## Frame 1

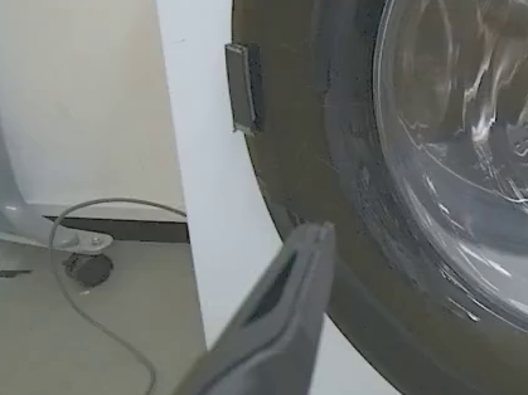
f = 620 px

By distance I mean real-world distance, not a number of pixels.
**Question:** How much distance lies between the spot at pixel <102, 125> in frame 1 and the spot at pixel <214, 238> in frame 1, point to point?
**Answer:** about 64.5cm

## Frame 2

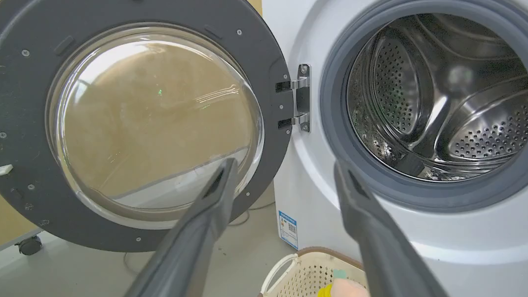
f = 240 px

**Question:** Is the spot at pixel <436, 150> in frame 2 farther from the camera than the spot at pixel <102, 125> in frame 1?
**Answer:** no

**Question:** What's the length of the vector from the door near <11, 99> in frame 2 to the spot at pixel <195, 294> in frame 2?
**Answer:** about 37.4cm

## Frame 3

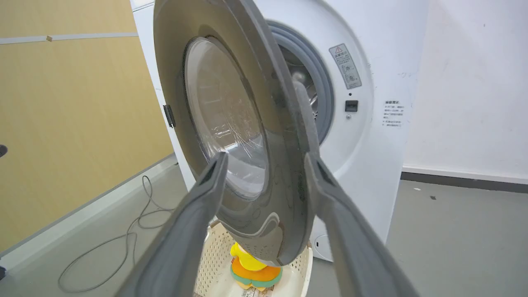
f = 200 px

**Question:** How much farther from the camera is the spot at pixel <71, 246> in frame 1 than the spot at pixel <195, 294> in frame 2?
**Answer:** 109.2cm

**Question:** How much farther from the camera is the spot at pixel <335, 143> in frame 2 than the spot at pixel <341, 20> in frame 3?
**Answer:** 15.6cm

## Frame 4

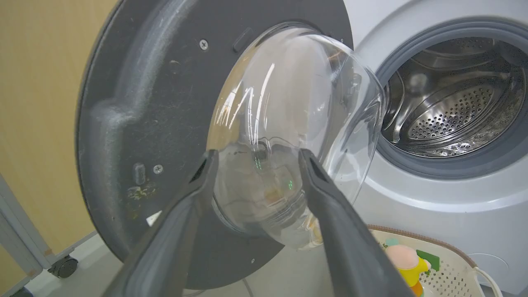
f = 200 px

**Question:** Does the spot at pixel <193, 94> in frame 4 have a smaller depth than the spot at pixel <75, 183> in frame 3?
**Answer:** yes

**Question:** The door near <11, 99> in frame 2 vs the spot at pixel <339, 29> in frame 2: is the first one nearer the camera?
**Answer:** yes

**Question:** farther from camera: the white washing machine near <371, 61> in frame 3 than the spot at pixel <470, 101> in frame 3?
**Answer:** no

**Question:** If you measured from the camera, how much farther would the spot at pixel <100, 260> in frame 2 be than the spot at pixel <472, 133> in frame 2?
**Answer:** about 18.1cm

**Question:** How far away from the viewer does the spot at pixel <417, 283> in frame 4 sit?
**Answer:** about 47.9cm

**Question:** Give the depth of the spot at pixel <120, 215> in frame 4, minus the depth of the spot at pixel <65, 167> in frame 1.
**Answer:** -102.7cm

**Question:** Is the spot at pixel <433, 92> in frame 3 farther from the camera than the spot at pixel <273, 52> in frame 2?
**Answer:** yes

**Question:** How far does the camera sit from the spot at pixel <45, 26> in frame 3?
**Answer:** about 69.6cm

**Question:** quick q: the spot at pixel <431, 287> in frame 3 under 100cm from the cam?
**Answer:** yes

